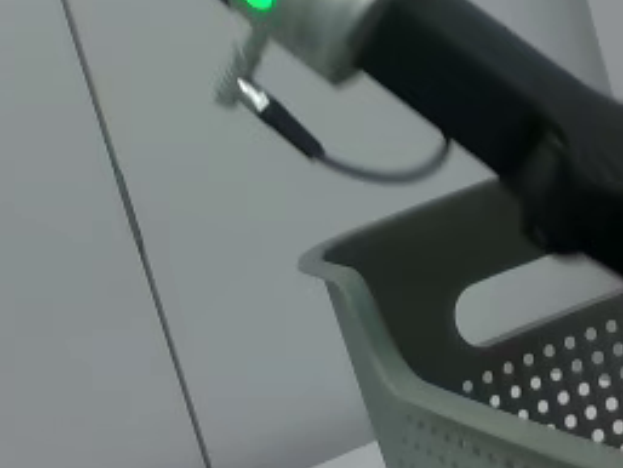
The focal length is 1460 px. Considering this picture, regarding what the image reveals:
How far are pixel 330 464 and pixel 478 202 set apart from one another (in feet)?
1.211

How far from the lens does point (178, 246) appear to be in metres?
0.933

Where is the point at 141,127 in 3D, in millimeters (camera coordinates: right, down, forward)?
(-106, -67, 916)

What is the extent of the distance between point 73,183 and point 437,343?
1.195 feet

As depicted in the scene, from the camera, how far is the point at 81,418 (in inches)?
36.31

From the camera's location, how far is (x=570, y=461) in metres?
0.396

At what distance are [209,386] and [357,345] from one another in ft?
1.440

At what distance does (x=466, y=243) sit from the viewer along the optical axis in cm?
61.2

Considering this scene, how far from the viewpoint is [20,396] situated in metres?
0.907

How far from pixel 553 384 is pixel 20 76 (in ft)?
1.340

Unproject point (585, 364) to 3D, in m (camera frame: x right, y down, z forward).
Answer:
(0.115, 0.055, 0.637)

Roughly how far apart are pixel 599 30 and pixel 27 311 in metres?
0.406

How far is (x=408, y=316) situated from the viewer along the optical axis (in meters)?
0.600

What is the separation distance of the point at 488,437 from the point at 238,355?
52.6cm

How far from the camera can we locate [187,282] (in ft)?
3.076

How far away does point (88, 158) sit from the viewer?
2.972ft

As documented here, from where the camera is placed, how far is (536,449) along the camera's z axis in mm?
410

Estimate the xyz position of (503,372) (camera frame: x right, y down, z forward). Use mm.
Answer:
(79, 57, 623)
